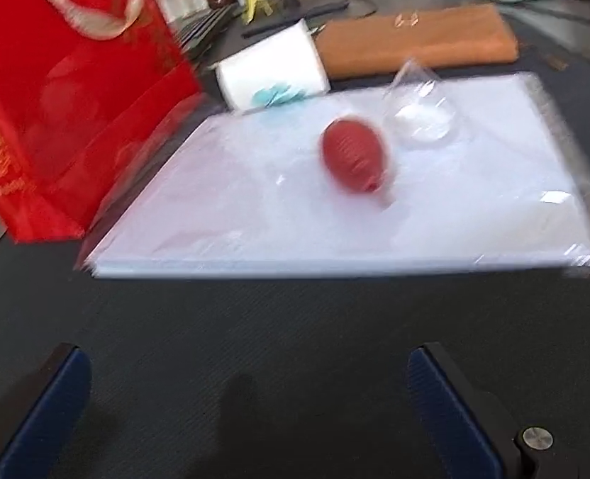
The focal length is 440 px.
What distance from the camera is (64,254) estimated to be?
30.4 centimetres

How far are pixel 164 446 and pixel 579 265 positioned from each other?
0.197 meters

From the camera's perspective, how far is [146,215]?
11.89 inches

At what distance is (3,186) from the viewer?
0.309m

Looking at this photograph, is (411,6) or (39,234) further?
(411,6)

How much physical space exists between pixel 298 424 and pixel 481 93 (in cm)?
27.3

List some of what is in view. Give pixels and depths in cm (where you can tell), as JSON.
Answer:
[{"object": "red rubber air-blower bulb", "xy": [353, 155], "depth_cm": 22.7}, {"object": "clear plastic sleeve", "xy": [483, 211]}, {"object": "white paper cup", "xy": [275, 71], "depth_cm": 35.1}, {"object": "brown leather folder", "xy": [417, 40], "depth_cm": 38.7}, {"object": "tall red gift bag", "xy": [41, 71], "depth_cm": 27.2}]

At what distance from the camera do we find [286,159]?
11.97 inches

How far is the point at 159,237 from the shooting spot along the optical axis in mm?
276

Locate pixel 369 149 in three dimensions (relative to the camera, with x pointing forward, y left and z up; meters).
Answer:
(0.225, -0.040, 0.047)

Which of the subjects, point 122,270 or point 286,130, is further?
point 286,130

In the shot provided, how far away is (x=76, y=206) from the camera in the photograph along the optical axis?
31.0 centimetres

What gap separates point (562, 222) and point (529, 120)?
0.347 feet

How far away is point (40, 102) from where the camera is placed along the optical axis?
0.898 ft

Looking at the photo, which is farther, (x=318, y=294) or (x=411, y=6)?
(x=411, y=6)

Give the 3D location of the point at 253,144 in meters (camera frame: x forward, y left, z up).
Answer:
(0.337, 0.032, 0.075)

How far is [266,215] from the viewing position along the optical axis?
10.21 inches

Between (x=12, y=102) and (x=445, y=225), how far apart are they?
0.953 ft
